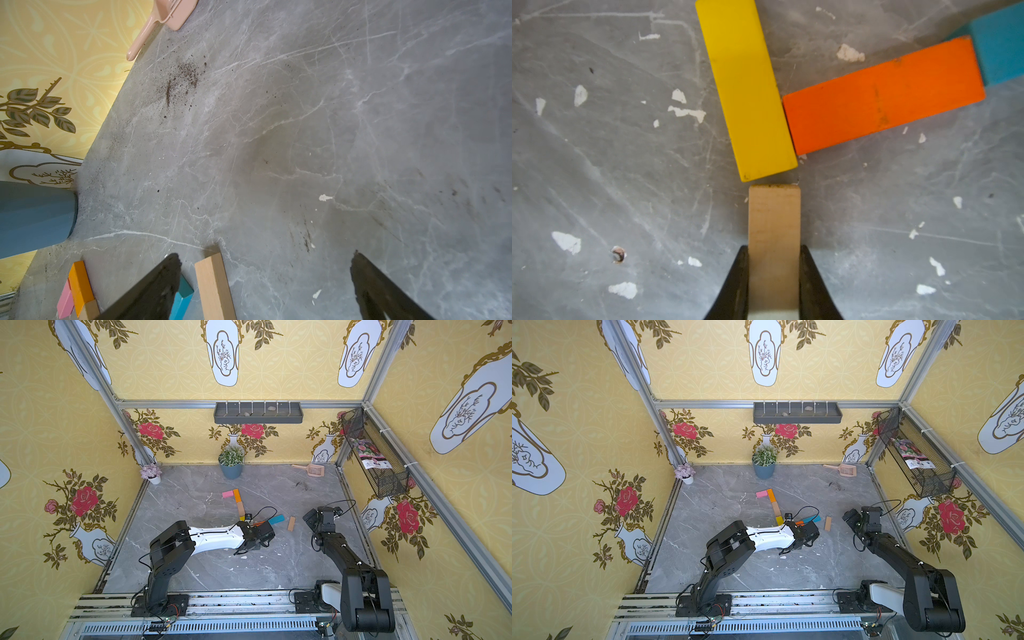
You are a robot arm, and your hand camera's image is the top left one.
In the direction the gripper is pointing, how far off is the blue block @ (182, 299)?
About 0.045 metres
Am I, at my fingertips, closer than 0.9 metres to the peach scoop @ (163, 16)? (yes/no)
Yes
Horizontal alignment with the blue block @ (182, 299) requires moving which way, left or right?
Left
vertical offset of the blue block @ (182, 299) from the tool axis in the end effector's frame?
Down by 0.118 metres
